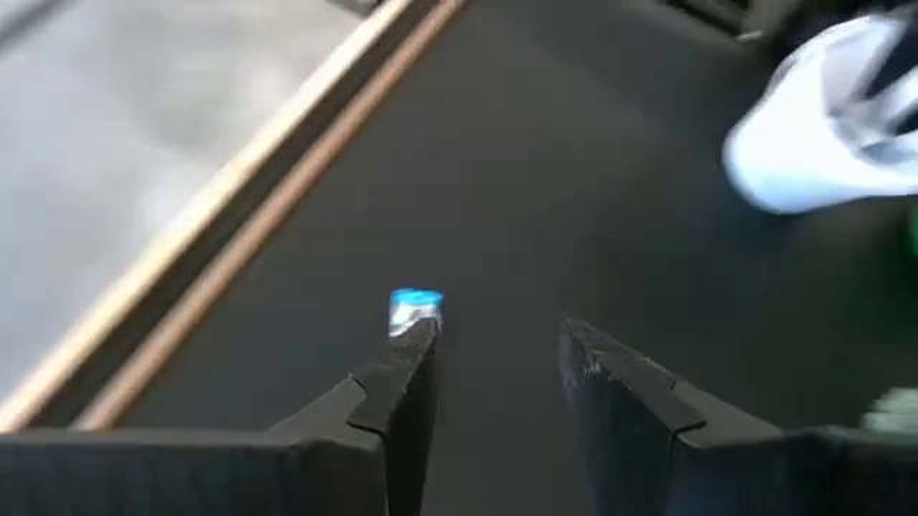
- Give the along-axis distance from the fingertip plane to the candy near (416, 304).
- About 22.7 centimetres.
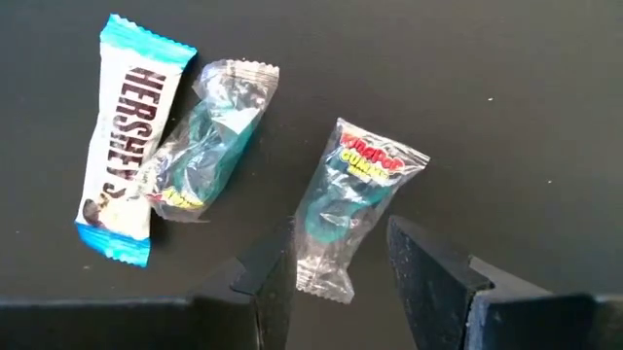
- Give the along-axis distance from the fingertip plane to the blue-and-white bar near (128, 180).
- About 1.8 centimetres.
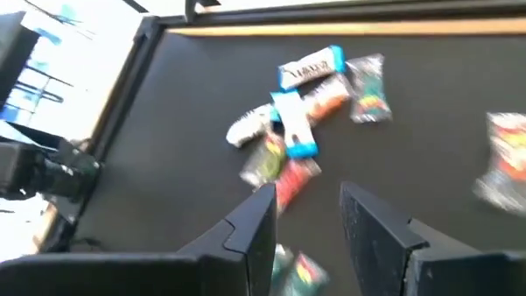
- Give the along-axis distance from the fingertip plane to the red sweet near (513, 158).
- About 11.1 centimetres.
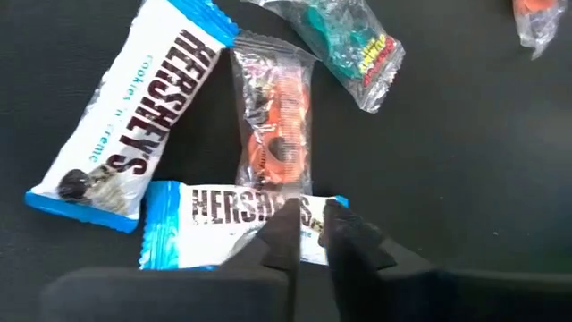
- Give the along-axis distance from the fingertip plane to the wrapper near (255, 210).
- About 0.9 centimetres.
